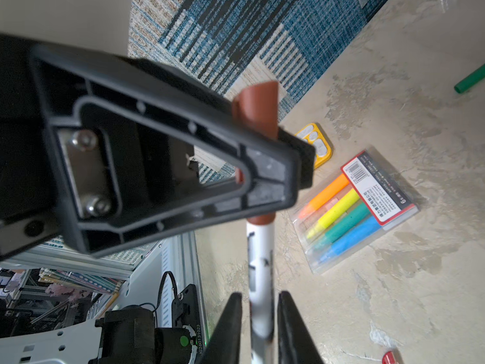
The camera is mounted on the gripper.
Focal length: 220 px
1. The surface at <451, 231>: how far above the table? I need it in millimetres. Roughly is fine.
0
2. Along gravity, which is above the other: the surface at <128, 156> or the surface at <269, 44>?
surface at <128, 156>
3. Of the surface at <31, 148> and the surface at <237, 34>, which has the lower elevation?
surface at <237, 34>
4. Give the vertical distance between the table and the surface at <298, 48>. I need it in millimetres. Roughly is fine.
38
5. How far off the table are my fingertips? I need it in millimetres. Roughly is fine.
194
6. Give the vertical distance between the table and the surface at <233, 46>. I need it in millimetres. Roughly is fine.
142
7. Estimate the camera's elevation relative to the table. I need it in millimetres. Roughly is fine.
276
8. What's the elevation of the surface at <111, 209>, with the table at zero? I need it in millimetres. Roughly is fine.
257
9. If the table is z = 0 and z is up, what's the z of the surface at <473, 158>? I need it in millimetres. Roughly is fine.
0
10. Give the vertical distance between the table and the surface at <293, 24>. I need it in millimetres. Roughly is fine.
77
